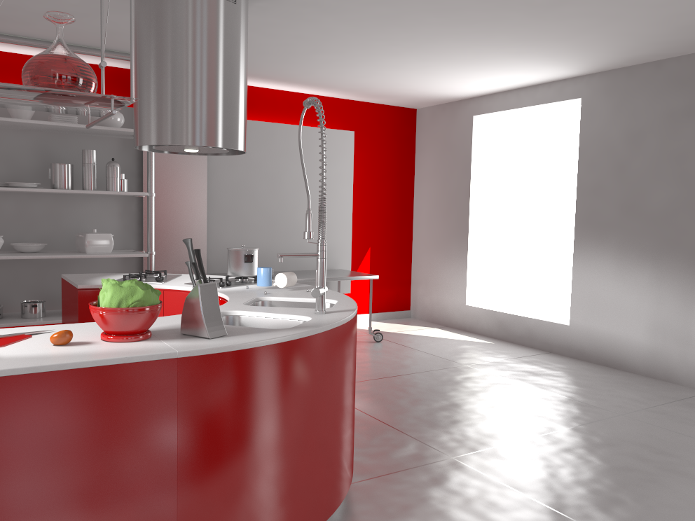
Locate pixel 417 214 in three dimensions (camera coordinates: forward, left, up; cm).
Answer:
(770, -86, 57)

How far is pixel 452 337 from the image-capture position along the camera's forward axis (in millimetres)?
6661

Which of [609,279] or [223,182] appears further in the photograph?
[223,182]

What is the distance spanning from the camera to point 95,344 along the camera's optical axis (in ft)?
6.40

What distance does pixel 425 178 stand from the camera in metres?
7.55

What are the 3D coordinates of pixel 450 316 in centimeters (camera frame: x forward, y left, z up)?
(722, -120, -66)

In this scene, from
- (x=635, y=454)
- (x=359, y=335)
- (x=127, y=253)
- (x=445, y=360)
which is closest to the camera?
(x=635, y=454)

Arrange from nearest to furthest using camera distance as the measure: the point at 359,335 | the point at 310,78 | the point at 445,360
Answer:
the point at 445,360
the point at 310,78
the point at 359,335

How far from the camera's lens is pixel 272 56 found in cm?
522

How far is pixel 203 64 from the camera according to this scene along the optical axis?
3.35 metres

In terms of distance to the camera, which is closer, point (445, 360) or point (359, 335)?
point (445, 360)

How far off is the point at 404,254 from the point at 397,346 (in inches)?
74.3

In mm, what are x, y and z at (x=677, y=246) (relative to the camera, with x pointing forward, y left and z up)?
(4935, -2623, 114)

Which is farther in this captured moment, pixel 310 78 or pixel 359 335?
pixel 359 335

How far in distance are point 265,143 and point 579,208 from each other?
10.2 ft

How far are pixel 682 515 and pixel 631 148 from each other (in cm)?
336

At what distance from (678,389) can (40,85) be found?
15.8ft

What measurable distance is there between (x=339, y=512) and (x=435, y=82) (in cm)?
454

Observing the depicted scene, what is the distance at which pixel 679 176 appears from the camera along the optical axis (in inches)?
193

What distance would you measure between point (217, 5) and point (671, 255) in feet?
12.8

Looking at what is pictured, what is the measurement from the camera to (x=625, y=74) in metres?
5.28

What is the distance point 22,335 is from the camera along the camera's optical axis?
2.03 metres

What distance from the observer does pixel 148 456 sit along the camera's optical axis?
1856mm
